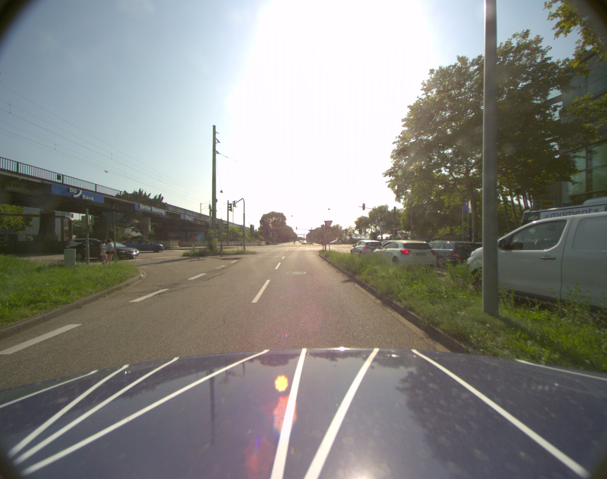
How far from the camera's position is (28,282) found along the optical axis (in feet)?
23.2

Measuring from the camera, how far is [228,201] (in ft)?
178

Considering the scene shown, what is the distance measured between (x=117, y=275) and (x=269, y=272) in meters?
5.97

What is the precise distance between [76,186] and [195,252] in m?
13.3

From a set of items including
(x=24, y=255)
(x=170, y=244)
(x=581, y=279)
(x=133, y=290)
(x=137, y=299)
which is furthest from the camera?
(x=170, y=244)

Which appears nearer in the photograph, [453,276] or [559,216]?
[453,276]

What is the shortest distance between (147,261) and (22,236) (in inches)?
2928

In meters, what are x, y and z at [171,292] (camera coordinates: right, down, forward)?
(-4.44, 1.69, 7.08)

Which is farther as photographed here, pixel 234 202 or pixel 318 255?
pixel 234 202

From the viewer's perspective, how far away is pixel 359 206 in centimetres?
2625

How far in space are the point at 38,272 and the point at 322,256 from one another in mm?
14863

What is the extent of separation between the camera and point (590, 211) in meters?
7.45

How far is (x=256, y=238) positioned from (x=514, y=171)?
6021 cm

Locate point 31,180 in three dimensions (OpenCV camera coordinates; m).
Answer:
(-21.99, -4.91, 17.18)

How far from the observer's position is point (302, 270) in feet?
37.5

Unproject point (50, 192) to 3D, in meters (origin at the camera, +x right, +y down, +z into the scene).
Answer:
(-23.25, -4.54, 19.47)

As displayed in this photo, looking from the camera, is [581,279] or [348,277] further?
[348,277]

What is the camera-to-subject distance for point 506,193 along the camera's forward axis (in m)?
19.5

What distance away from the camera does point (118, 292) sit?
22.9 ft

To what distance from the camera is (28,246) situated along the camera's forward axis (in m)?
22.5

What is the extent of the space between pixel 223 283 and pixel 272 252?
18478 millimetres

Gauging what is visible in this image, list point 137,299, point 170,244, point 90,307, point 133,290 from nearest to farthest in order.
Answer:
point 90,307 < point 137,299 < point 133,290 < point 170,244

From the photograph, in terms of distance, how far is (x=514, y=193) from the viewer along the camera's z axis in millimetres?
18967
